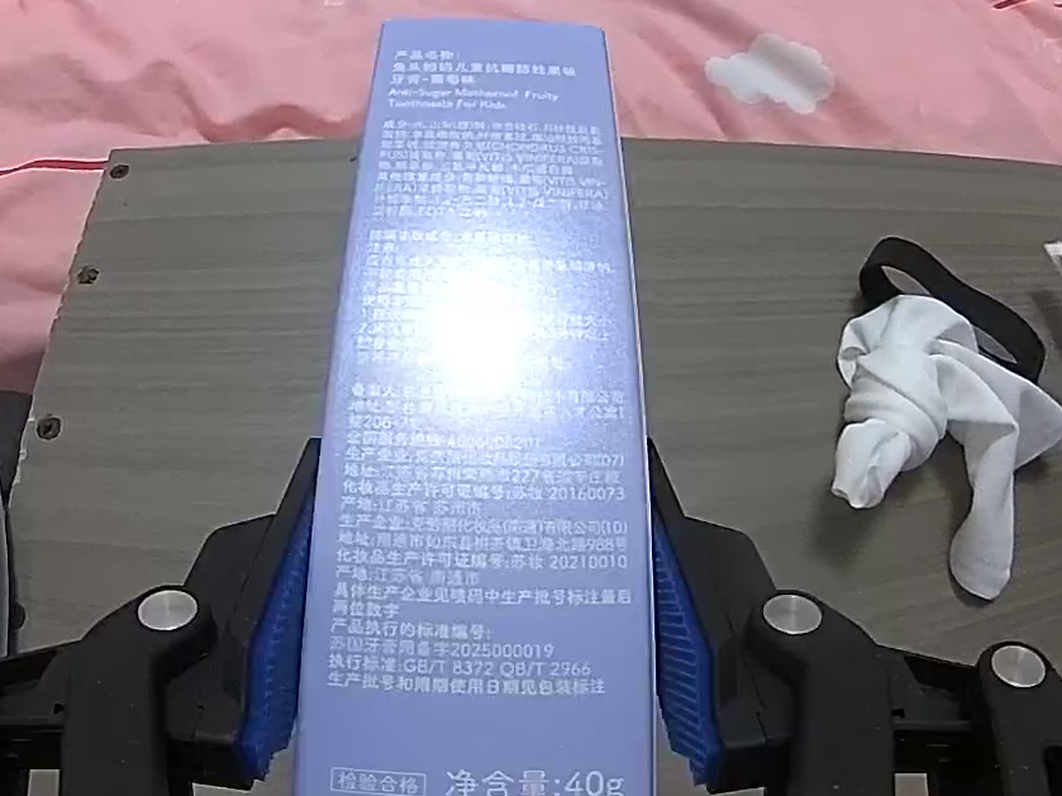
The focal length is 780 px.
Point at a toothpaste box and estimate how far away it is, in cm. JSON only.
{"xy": [476, 687], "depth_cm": 8.3}
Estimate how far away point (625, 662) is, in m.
0.085
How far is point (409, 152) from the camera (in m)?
0.124
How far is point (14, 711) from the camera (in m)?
0.063
